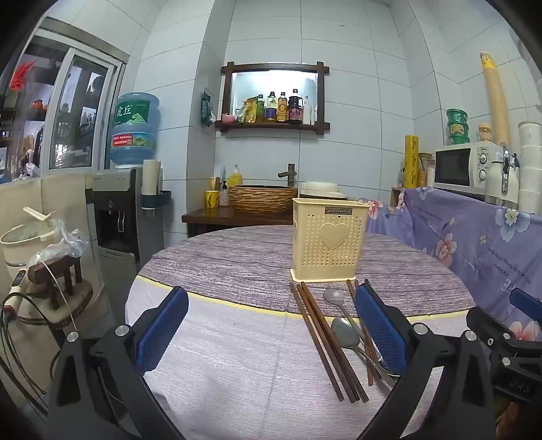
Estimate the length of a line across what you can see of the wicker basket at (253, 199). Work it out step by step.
True size ≈ 14.1 cm
Edge pixels: (261, 214), (263, 186)
Size in pixels = sqrt((263 - 261)^2 + (214 - 186)^2) = 28 px
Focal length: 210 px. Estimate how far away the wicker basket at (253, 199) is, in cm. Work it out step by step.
Distance = focal length * true size / size in pixels = 210 * 14.1 / 28 = 105.8 cm
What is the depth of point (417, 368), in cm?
4.1
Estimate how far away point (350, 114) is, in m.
1.221
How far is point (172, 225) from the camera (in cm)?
108.7
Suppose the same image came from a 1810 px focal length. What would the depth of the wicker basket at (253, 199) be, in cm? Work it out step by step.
Distance = focal length * true size / size in pixels = 1810 * 14.1 / 28 = 911.5 cm
